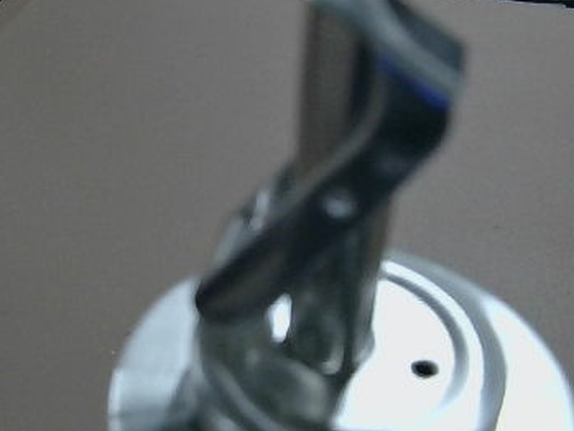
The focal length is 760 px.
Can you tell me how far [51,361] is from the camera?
11.25 inches

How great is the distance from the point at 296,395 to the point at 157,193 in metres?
0.243

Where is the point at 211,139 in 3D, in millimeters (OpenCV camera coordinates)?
(-40, -40, 401)

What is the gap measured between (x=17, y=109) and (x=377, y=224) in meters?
0.339

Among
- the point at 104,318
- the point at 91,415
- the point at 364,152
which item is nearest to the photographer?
the point at 364,152

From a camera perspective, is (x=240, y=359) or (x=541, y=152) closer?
(x=240, y=359)

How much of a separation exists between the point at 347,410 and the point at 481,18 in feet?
1.397

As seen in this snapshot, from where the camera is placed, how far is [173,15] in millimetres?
503

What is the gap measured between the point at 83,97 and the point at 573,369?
28.7 centimetres

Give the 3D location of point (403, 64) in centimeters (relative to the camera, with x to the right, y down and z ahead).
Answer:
(1.6, -2.1, 10.7)

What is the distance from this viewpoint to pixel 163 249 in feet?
1.100

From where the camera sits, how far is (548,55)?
0.477 metres

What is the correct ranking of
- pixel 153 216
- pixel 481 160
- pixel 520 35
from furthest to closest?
pixel 520 35
pixel 481 160
pixel 153 216

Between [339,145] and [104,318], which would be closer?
[339,145]

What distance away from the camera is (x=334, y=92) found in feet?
0.374

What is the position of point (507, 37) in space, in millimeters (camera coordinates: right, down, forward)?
(138, -112, 493)

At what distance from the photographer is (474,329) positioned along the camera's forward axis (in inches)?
5.97

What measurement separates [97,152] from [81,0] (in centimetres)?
17.6

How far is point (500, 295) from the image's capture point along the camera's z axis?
323mm

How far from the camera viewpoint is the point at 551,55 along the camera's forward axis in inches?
18.77

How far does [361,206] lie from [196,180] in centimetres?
26.4

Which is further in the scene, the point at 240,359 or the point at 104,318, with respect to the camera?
the point at 104,318

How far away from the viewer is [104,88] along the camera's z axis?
0.435m
